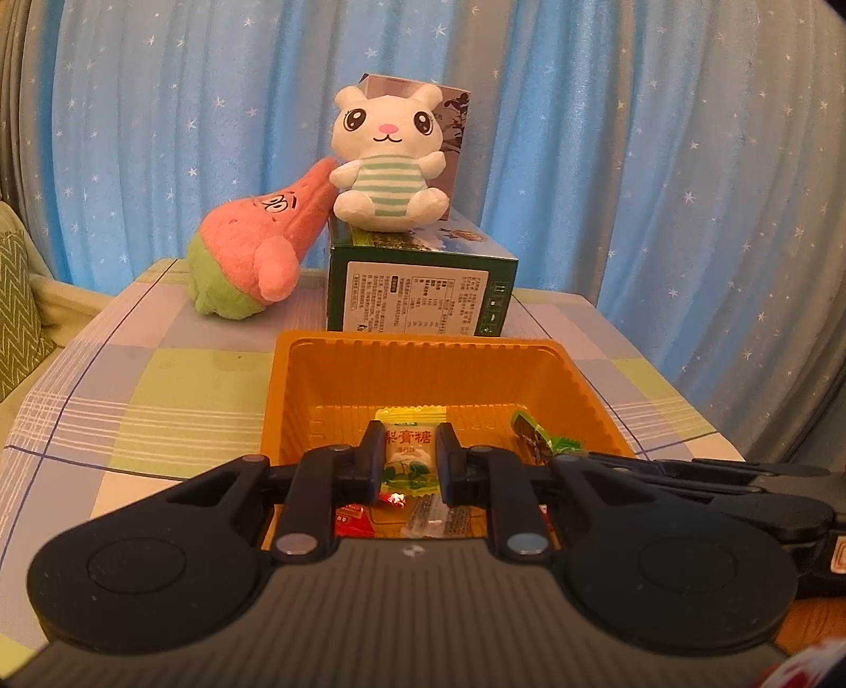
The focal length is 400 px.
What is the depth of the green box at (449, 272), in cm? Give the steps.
True size ≈ 20.7 cm
Opposite edges: (326, 269), (516, 274)
Size in pixels = √((516 - 326)² + (274 - 269)²) = 190 px
Depth = focal length × true size / size in pixels = 400 × 20.7 / 190 = 43.6 cm
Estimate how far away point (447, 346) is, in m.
0.355
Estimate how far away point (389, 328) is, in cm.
42.9
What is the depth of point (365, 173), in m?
0.383
